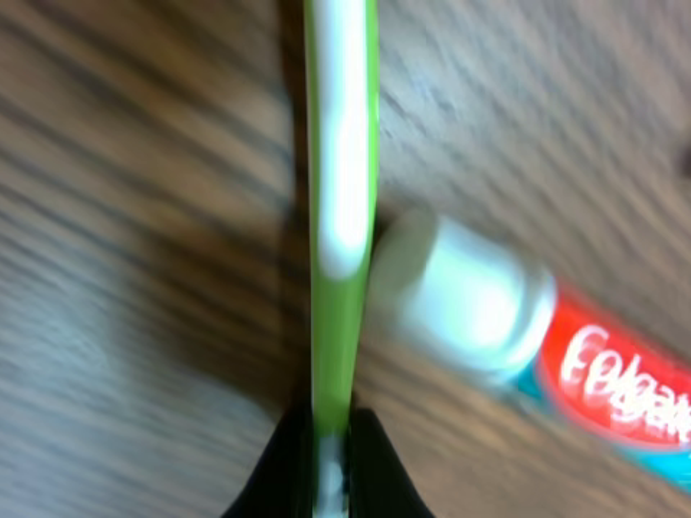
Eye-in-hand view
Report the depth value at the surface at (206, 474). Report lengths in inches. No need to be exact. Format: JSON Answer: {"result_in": 4}
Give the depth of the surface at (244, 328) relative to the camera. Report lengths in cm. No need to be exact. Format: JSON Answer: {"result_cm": 9}
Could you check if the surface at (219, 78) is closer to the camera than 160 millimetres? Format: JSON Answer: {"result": true}
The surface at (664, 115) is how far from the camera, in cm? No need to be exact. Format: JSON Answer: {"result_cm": 9}
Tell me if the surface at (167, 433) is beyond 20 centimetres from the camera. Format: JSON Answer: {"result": false}
